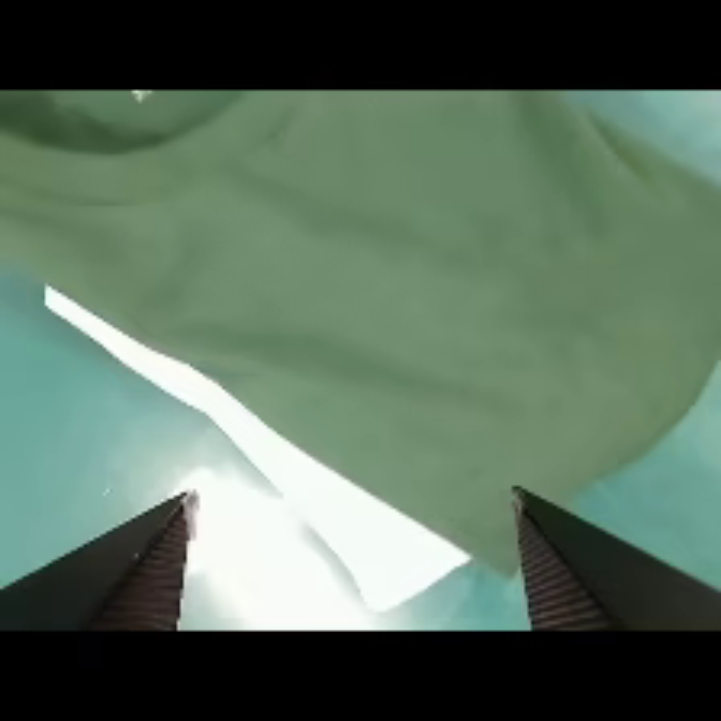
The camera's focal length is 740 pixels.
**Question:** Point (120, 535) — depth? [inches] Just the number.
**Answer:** 5.5

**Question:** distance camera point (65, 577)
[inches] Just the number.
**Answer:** 4.7

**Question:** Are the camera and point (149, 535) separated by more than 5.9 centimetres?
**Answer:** yes

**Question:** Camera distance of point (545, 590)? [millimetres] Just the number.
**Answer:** 147

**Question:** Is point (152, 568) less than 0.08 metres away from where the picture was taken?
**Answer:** no

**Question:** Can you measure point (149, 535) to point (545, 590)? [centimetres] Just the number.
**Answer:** 7.9

